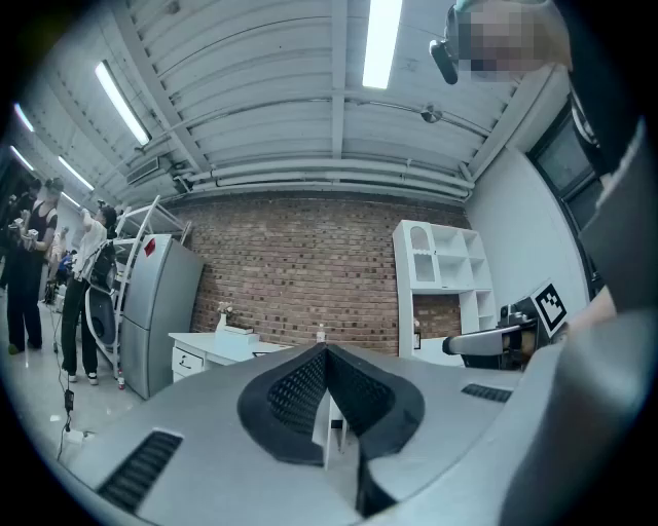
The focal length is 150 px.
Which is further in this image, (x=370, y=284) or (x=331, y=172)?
(x=331, y=172)

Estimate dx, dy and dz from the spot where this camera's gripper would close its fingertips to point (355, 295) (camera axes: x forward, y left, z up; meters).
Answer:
(1.342, -0.246, -0.270)

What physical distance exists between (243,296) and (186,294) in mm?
623

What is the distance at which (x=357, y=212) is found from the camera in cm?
179.5

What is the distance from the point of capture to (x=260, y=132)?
4.777 feet

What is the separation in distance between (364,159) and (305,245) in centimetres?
139.5

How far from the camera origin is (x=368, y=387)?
0.059m

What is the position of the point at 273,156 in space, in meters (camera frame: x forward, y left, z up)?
(1.805, 0.741, 1.430)

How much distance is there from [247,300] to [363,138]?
224.8 cm

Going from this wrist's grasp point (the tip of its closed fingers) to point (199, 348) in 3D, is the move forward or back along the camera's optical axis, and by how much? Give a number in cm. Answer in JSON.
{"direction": "forward", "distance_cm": 64.3}

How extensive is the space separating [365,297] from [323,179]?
144.6 cm

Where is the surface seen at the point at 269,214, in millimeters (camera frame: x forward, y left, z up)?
(1807, 727, 591)

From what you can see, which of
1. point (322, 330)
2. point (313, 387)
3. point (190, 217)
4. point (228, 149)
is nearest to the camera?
point (313, 387)

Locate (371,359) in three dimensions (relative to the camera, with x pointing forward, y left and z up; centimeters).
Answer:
(8.1, -2.5, -5.7)

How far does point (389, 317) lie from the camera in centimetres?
136.9

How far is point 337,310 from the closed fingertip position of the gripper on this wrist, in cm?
136.0

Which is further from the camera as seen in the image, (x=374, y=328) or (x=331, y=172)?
(x=331, y=172)

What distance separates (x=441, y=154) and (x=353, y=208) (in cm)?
143.6

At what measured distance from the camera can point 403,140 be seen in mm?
1479

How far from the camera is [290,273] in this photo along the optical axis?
153.8cm

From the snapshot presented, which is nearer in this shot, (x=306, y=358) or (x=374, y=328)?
(x=306, y=358)

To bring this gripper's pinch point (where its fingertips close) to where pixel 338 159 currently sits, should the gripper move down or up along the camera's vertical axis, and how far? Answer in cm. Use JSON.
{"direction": "up", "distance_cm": 116.1}

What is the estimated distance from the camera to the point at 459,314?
1.347 m

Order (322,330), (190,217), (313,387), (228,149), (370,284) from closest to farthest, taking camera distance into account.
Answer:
(313,387)
(322,330)
(370,284)
(228,149)
(190,217)

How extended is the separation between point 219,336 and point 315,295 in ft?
3.047

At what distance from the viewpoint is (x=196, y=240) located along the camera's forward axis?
170.7 cm

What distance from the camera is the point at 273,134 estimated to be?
1.497 metres
